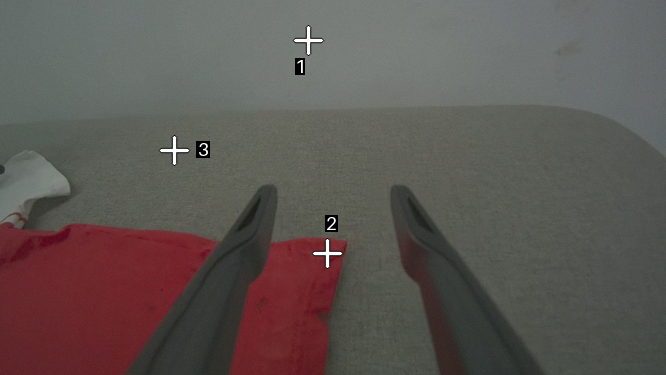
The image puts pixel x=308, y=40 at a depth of 45.9 centimeters.
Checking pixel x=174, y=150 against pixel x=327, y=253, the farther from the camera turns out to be pixel x=174, y=150.
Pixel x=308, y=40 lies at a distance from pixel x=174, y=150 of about 28.6 centimeters.
